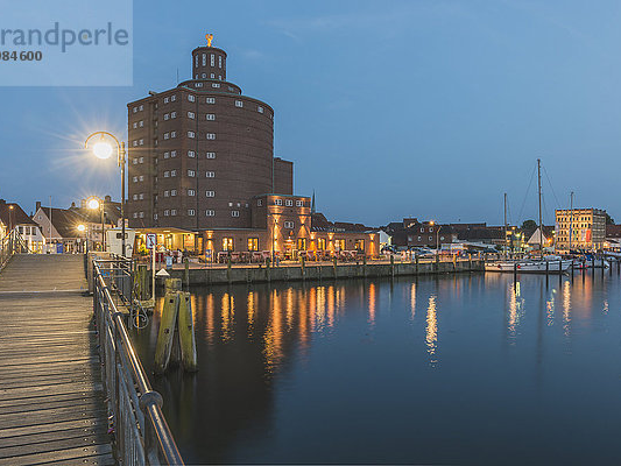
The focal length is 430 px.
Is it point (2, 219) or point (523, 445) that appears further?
point (2, 219)

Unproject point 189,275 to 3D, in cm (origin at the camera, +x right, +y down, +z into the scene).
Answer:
(-1238, 434, 4363)

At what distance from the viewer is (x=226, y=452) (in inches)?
465

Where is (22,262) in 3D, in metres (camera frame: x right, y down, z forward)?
(-15.89, 1.64, 23.50)

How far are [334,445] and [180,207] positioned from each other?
60.3 m

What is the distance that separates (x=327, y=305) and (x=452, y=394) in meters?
20.3

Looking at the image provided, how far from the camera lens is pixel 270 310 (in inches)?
1310

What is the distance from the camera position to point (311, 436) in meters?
13.0

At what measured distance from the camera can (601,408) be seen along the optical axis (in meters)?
15.4

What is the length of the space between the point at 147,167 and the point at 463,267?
180 ft

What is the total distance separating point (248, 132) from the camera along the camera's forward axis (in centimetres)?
7415

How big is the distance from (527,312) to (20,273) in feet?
116

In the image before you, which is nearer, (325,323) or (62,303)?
(62,303)

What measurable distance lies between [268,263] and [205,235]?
15472 millimetres

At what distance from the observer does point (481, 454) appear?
11890 mm

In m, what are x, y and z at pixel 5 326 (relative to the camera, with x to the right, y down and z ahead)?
(-7.49, 2.30, 10.44)

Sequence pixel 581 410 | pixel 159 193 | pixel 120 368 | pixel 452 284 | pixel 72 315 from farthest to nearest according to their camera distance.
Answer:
1. pixel 159 193
2. pixel 452 284
3. pixel 581 410
4. pixel 72 315
5. pixel 120 368

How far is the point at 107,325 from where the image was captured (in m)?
6.75

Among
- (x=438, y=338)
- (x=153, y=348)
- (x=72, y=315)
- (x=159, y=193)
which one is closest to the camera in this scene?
(x=72, y=315)

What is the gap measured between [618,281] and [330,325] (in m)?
56.8

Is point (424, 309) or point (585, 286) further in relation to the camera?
point (585, 286)

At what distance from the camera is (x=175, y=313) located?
17.1 meters

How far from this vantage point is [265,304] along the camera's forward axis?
117ft
